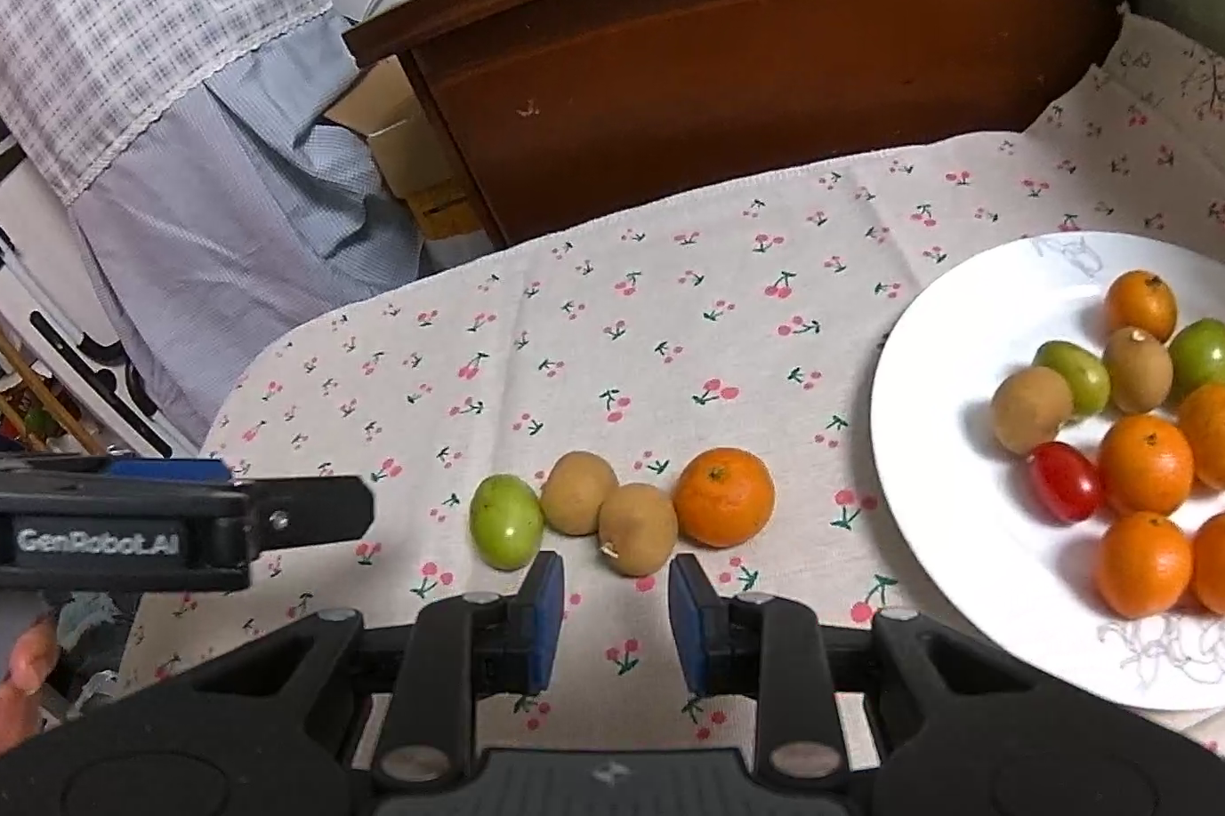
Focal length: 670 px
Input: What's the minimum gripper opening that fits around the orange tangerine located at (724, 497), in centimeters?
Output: Approx. 3.3 cm.
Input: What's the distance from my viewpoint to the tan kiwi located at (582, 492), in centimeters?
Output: Approx. 22.3 cm.
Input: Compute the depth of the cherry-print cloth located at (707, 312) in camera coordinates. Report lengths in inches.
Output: Approx. 11.6 in.
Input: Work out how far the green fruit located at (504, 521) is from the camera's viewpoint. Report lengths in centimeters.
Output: Approx. 22.4 cm.
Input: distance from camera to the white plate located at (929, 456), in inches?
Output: Approx. 7.7 in.
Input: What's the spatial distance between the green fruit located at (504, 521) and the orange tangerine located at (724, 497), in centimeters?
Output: Approx. 7.6 cm.
